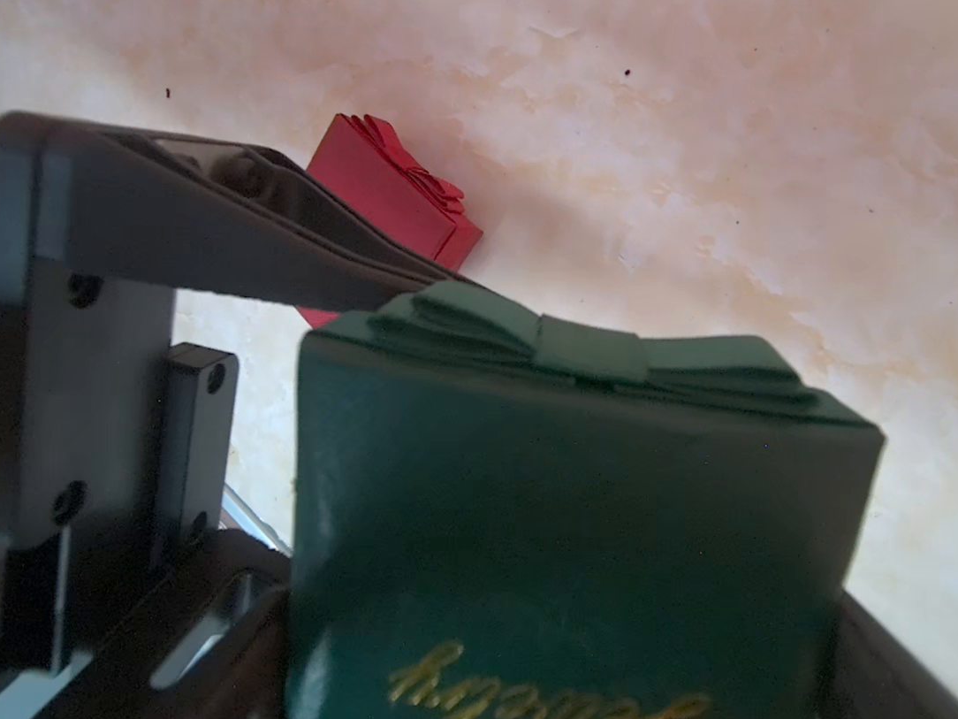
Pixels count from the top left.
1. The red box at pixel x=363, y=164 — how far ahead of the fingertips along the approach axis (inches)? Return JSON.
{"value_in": 7.9}
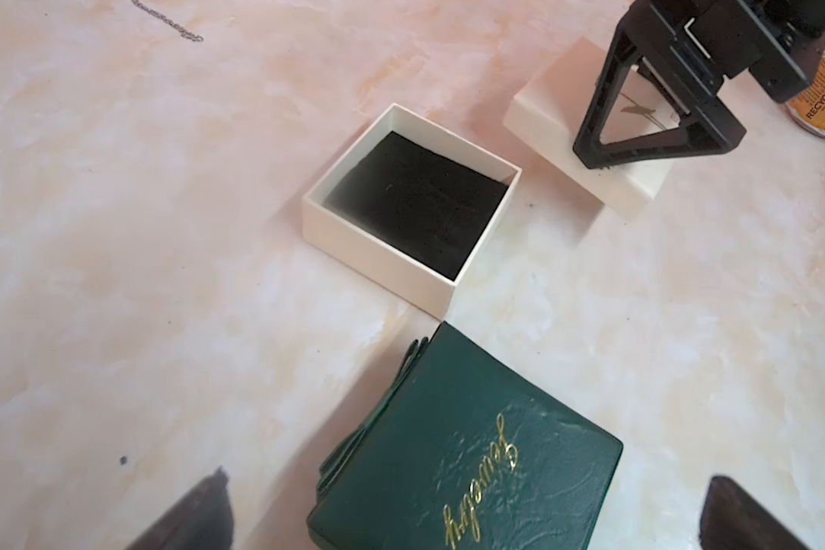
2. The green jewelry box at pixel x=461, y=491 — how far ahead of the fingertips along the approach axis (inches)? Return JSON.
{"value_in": 2.1}
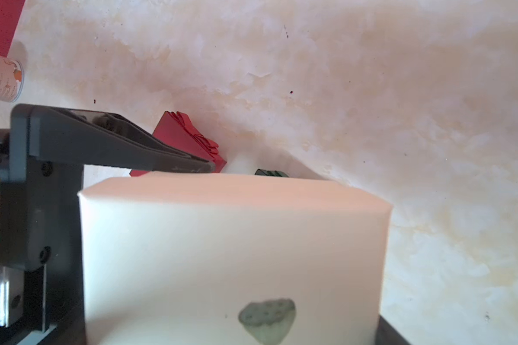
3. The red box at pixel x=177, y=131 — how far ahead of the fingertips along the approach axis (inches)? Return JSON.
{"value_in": 8.9}
